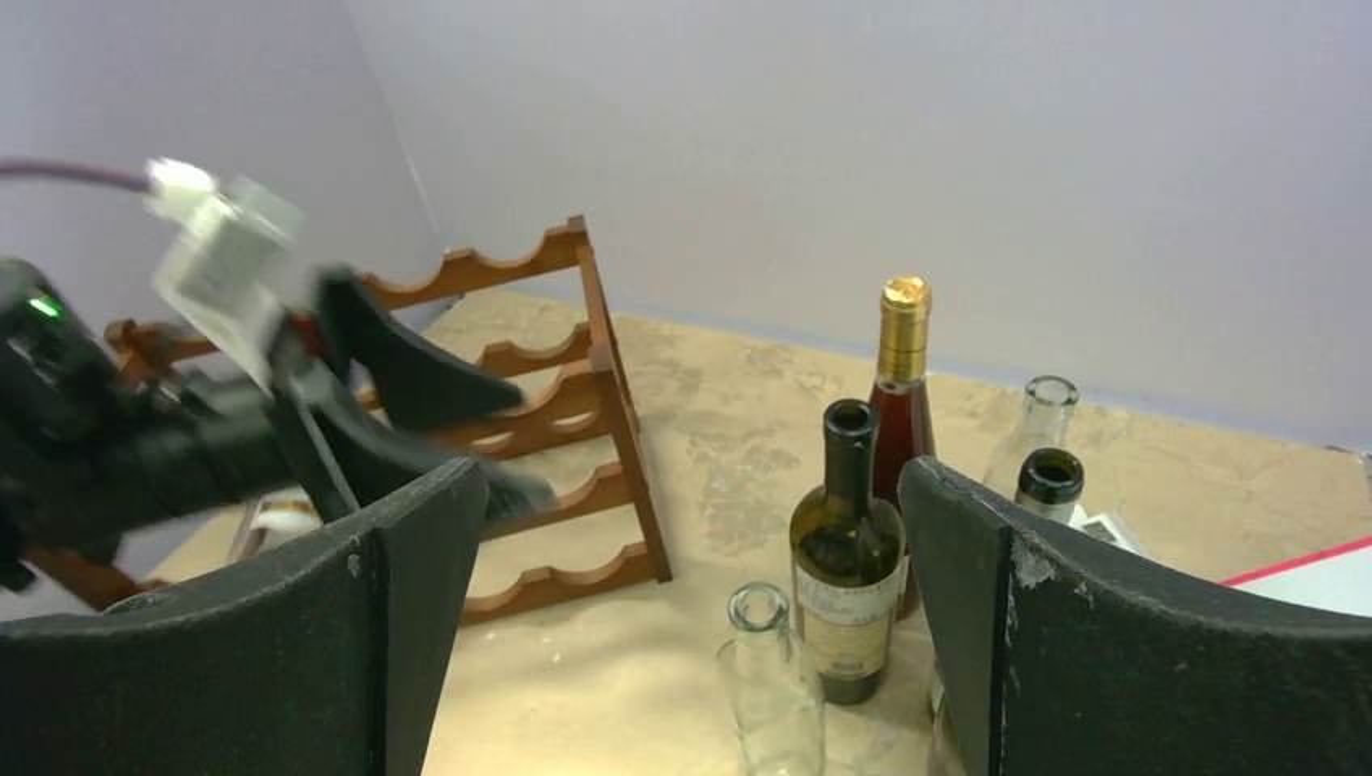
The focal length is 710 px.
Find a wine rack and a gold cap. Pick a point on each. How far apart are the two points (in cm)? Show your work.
Wine rack: at (588, 395), depth: about 50.2 cm
Gold cap: at (906, 295), depth: about 40.5 cm
Difference in the image plane: about 20.7 cm
Depth difference = 50.2 - 40.5 = 9.7 cm
Straight-line distance = sqrt(difference in the image plane^2 + depth difference^2) = sqrt(20.7^2 + 9.7^2) = 22.9 cm
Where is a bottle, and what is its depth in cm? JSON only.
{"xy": [845, 524], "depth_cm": 42.9}
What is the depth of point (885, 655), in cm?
52.4
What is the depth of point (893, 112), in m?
0.660
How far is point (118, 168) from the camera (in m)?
0.685
